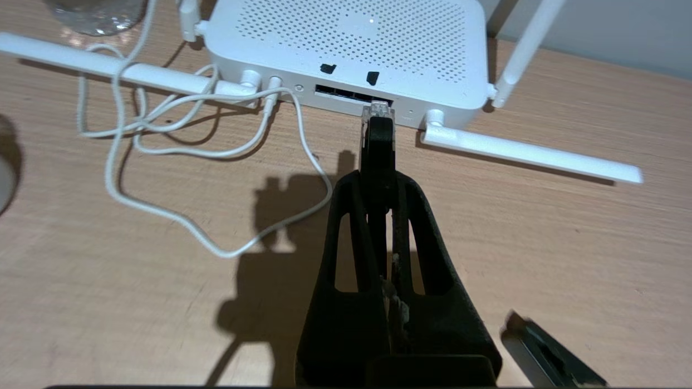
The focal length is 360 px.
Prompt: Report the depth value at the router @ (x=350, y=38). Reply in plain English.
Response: 10.4in.

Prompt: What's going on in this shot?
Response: A black gripper is holding a clear plug up to the ports of a white device with antennas on a wooden surface.

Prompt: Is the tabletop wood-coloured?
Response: Yes, light brown wood look

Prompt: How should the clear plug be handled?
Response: Grip gently, keep it aligned with the port

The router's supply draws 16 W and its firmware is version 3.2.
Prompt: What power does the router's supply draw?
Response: 16 W

